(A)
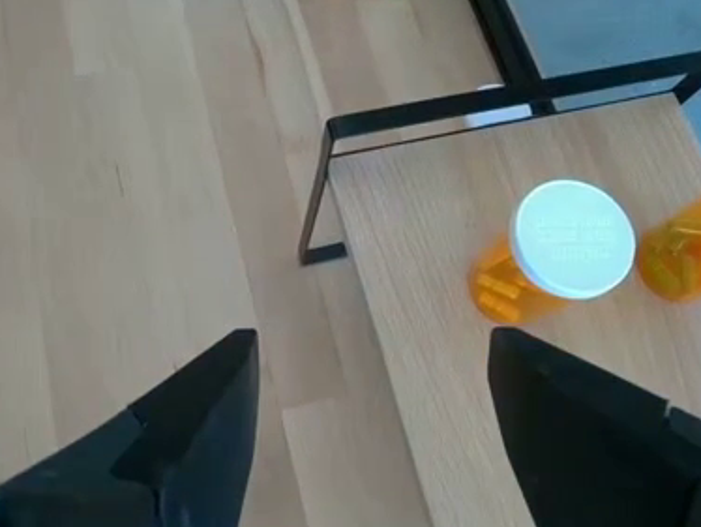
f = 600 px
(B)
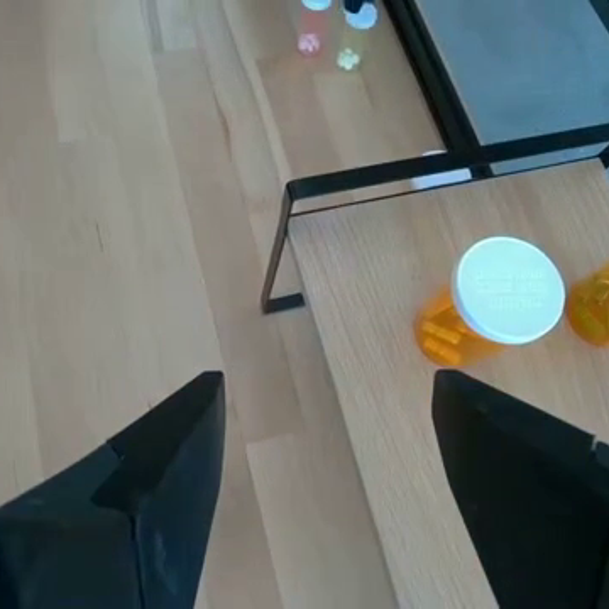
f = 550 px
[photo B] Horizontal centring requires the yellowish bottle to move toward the left.
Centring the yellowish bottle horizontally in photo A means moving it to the left.
